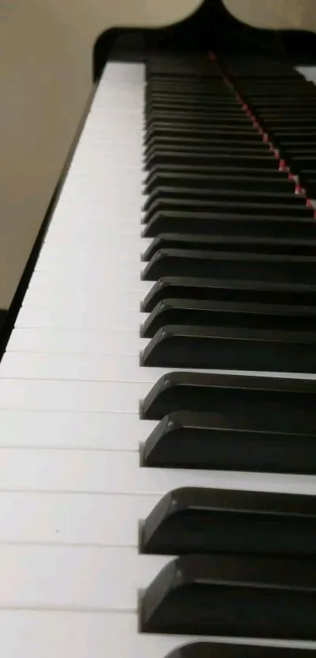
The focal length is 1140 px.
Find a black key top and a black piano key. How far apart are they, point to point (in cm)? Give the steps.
Black key top: pixel (227, 209), depth ~ 60.2 cm
Black piano key: pixel (225, 196), depth ~ 62.0 cm
Difference in the image plane ~ 0.9 cm
Depth difference = 62.0 - 60.2 = 1.8 cm
Total distance = sqrt(difference in the image plane**2 + depth difference**2) = sqrt(0.9**2 + 1.8**2) = 2.0 cm
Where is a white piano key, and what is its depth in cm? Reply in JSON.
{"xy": [77, 341], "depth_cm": 48.4}
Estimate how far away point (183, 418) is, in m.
0.42
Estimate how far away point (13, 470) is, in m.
0.41
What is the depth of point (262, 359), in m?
0.47
